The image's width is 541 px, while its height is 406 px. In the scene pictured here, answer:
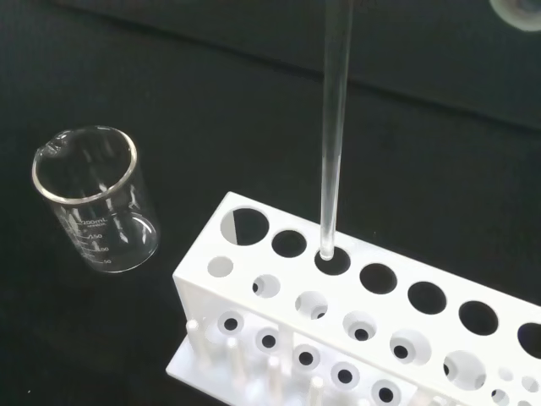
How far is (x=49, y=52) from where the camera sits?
1.898 ft

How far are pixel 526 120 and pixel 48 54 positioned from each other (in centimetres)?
50.8

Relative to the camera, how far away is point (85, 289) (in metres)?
0.403

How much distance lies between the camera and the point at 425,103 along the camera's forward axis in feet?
1.735

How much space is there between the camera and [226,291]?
0.302m

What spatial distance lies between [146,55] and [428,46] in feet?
1.033

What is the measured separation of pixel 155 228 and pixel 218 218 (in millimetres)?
101

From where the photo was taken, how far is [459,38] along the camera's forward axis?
1.951 ft

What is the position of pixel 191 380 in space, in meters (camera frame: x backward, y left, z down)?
(-0.357, 0.056, 0.121)

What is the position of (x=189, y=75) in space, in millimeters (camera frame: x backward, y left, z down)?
(-556, 89, -138)

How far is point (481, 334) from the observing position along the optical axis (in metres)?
0.377

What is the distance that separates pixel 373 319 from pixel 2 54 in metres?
0.510

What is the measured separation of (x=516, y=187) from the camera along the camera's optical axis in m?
0.463

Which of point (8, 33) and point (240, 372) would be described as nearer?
point (240, 372)

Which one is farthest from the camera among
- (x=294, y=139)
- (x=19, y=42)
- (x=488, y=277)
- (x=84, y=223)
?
(x=19, y=42)

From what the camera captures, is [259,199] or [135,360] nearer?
[135,360]

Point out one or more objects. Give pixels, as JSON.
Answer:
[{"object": "white test tube rack", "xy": [355, 321]}, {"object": "thin clear glass rod", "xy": [333, 135]}, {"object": "empty glass beaker", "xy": [95, 200]}]

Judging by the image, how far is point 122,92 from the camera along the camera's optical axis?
0.540m
